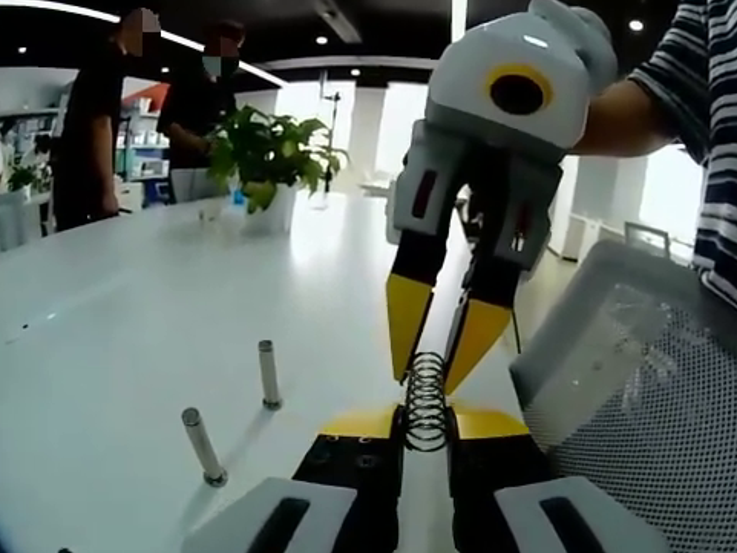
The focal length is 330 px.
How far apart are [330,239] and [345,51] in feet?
13.751

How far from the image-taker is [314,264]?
0.601 metres

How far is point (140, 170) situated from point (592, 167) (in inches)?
251.64

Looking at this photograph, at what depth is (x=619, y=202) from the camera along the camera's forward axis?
10.265 feet

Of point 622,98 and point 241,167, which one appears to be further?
point 241,167

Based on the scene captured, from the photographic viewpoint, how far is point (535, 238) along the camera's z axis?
13.8 centimetres

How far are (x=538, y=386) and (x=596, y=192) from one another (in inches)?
169.58

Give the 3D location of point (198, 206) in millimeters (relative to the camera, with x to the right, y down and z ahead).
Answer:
(-692, -273, 1157)

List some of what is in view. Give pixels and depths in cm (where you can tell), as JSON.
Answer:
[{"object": "spring", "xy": [425, 400]}, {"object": "potted plant", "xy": [267, 158], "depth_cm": 73.8}]

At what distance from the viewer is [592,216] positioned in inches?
134.72

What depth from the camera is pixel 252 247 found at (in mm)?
669

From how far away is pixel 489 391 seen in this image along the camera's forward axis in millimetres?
273

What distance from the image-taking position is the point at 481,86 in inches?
4.32

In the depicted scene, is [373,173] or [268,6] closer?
[268,6]

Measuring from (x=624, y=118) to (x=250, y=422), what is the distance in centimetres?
41.6

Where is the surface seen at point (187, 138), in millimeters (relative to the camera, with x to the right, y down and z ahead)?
(-763, -550, 1099)

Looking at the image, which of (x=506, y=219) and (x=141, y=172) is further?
(x=141, y=172)

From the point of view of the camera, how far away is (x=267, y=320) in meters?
0.371
